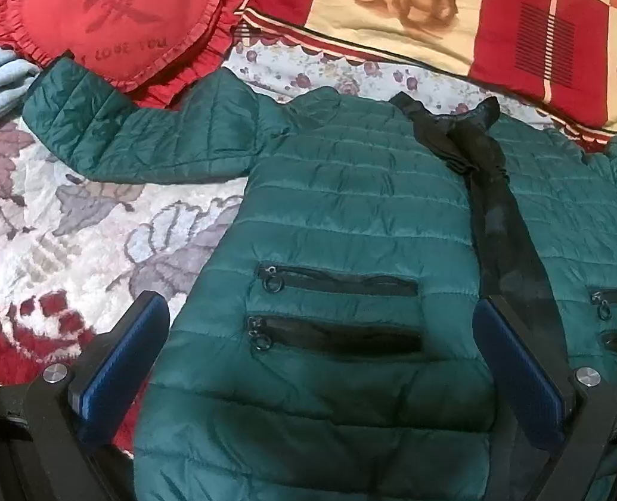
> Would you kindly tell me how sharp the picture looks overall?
Slightly soft, but clear enough.
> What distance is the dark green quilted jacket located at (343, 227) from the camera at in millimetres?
I'd say 289 millimetres.
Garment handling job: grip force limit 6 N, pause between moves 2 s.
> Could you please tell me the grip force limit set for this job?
The grip force limit is 6 N.
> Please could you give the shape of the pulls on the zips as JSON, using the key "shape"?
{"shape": "ring"}
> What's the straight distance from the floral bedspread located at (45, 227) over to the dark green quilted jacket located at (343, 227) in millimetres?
It's about 337 millimetres.
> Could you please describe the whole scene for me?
A dark green quilted jacket with black zips and a dark strip of fabric down the front is spread out on floral bedding. Behind it are a red cushion with ruffled edging and a red and cream patterned fabric. Two blue-padded gripper fingers reach in from the bottom of the view.
